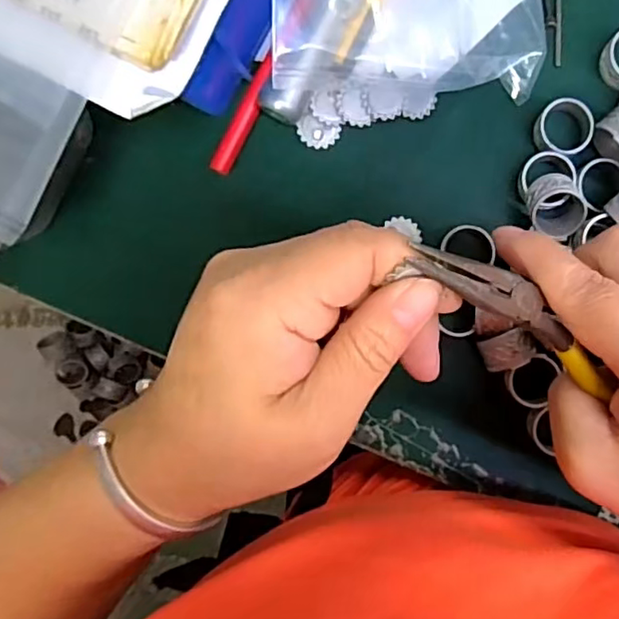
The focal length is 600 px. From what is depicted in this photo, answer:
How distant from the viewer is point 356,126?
30.2 centimetres

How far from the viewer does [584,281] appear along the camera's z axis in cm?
17.7

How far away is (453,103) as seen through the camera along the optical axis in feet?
0.958

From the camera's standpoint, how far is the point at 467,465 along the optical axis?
0.994 ft

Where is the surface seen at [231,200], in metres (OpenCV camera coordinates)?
(-0.030, -0.054, 0.317)

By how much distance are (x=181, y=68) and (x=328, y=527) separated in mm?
171

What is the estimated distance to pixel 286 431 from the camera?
0.174 metres

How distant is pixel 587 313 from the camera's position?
17.3cm

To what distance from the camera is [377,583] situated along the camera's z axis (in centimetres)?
19.0

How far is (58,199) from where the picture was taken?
0.332 meters

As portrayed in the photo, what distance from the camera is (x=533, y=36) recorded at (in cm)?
28.2

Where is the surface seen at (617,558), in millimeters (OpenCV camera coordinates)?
(124, 100, 215)

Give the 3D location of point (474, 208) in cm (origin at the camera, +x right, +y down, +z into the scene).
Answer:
(8.8, -5.2, 29.3)

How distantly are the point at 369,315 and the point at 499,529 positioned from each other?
11.0 cm
